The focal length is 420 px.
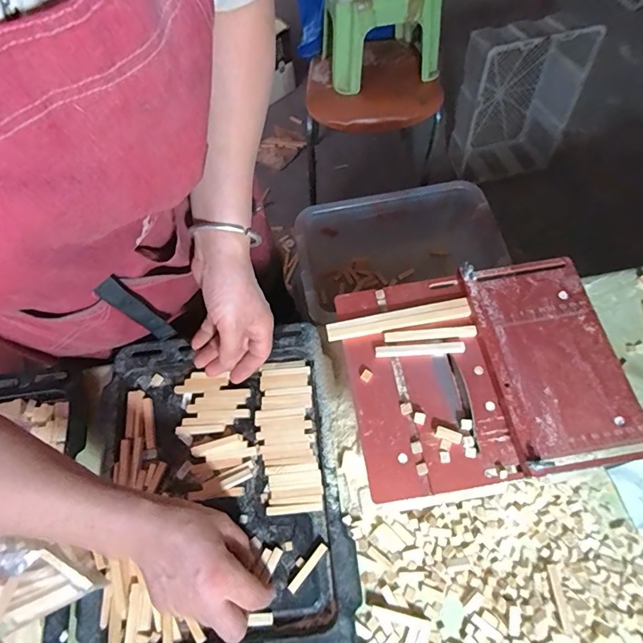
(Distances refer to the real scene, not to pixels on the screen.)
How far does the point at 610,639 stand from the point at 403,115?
1120 mm

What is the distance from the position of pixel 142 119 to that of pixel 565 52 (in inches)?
53.18

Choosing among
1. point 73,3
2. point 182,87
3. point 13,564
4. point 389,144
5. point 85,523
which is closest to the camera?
point 73,3

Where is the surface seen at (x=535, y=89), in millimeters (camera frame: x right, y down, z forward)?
(681, -737, 1332)

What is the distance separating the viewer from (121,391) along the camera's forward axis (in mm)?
505

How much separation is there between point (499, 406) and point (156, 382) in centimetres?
39.3

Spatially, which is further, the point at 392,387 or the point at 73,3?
the point at 392,387

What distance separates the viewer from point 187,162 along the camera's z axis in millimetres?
282

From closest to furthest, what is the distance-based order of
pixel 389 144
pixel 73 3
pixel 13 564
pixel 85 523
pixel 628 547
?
pixel 73 3
pixel 85 523
pixel 13 564
pixel 628 547
pixel 389 144

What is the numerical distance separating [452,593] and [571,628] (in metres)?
0.107

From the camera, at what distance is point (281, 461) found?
1.547ft

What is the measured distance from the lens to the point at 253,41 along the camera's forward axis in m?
0.343

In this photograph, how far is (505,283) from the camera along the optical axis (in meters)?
0.419

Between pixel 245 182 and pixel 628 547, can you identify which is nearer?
pixel 245 182

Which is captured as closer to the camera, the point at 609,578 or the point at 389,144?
the point at 609,578

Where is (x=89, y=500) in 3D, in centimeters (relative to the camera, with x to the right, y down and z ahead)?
(-18.4, 14.2, 33.2)

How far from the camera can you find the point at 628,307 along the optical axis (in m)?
0.528

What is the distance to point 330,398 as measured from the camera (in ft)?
1.588

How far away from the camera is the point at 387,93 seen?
1.122 metres

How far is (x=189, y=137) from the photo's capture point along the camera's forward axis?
269 mm

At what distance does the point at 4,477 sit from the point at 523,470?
0.393 m

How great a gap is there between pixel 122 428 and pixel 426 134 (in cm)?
142.2

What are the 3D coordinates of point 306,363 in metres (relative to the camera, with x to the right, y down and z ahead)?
(-0.018, 0.052, 0.516)
